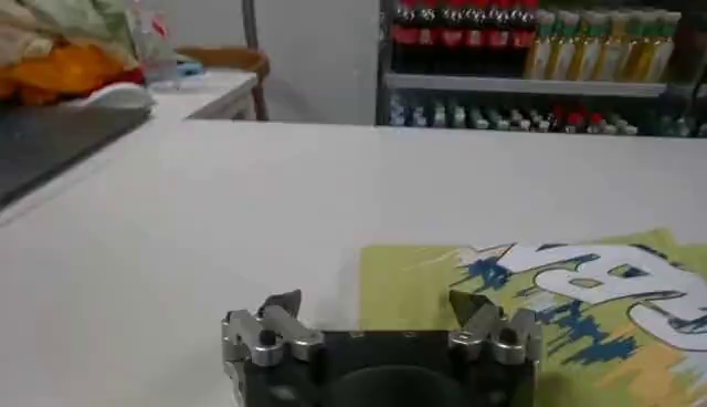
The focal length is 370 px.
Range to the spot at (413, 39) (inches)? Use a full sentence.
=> The range from the camera to the spot at (413, 39) is 45.5 inches.
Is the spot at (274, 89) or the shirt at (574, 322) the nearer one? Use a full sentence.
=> Between the spot at (274, 89) and the shirt at (574, 322), the one that comes first in depth is the shirt at (574, 322).
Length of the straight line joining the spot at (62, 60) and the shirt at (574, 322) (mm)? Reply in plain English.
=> Straight-line distance, the spot at (62, 60) to the shirt at (574, 322): 891 millimeters.
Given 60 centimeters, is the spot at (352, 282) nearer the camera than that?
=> Yes.
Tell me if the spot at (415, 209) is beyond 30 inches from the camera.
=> No.
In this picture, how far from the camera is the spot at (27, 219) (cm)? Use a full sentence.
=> From the viewpoint of this photo, the spot at (27, 219) is 33.6 centimeters away.
